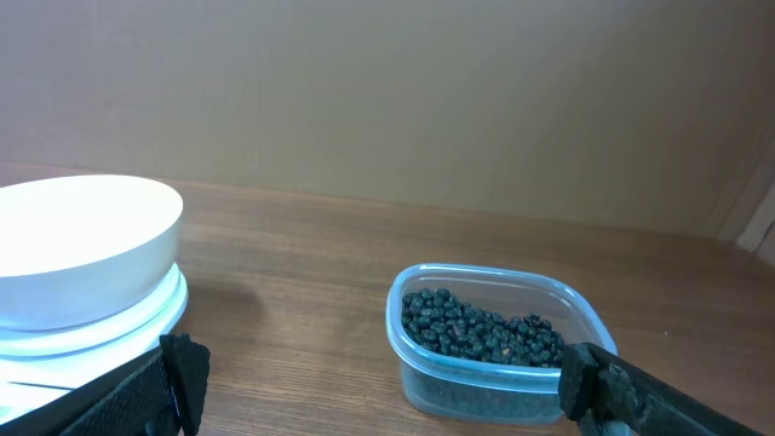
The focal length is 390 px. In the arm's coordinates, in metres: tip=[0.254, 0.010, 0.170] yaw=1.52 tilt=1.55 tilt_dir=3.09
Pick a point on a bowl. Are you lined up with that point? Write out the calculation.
Bowl: pixel (90, 225)
Going straight down, the gripper lands: below the picture
Error right in the picture ≈ -0.270 m
Error up in the picture ≈ 0.256 m
Picture right, in the arm's axes = (cos(yaw), sin(yaw)) = (cos(1.52), sin(1.52)) = (0.051, 0.999)
Picture up, in the arm's axes = (-sin(yaw), cos(yaw)) = (-0.999, 0.051)
Move = error right × picture right + error up × picture up = -0.270 × (0.051, 0.999) + 0.256 × (-0.999, 0.051) = (-0.270, -0.257) m
New position = tip + move = (0.254, 0.010) + (-0.270, -0.257) = (-0.016, -0.247) m
Distance to move = √((-0.270)² + (-0.257)²) = 0.373 m
Lined up (within 0.02 m)? 0.373 ≥ 0.02, so no
